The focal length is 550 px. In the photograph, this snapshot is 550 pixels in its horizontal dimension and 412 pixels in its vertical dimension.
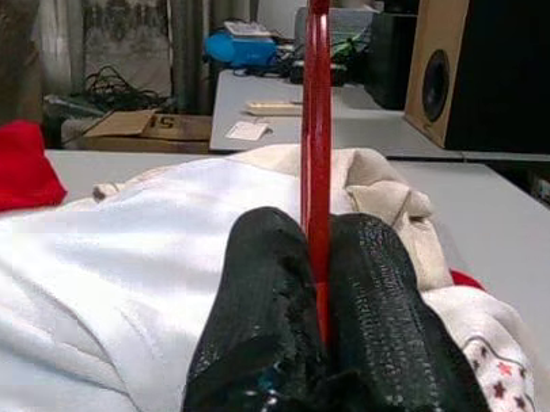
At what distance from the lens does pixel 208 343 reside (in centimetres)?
6.5

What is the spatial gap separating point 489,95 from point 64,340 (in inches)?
30.96

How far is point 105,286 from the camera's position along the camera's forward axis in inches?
7.28

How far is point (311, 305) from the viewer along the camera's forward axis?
0.068 m

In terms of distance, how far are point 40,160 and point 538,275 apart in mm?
445

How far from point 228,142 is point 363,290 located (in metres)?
0.760

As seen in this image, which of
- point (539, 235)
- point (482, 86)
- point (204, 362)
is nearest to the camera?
point (204, 362)

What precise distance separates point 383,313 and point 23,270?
0.503 ft

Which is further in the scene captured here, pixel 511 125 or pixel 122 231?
pixel 511 125

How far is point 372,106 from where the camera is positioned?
45.67 inches

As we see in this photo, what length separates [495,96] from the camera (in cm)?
82.6

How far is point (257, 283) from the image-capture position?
7.0 cm

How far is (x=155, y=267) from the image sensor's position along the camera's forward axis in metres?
0.187

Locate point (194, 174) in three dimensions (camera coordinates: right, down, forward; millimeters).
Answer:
(-32, -13, 218)

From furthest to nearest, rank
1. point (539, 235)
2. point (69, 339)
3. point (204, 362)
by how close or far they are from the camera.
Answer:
point (539, 235) > point (69, 339) > point (204, 362)

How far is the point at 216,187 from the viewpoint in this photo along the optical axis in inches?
8.36

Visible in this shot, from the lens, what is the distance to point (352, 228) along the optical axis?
87mm

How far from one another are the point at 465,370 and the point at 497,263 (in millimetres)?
455

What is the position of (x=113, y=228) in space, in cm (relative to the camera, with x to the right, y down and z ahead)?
(-5.7, 0.8, 19.4)

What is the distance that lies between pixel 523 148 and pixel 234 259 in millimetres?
874

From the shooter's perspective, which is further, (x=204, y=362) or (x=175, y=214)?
(x=175, y=214)

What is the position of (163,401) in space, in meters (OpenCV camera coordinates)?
(-0.037, 0.065, 0.182)

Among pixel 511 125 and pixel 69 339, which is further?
pixel 511 125
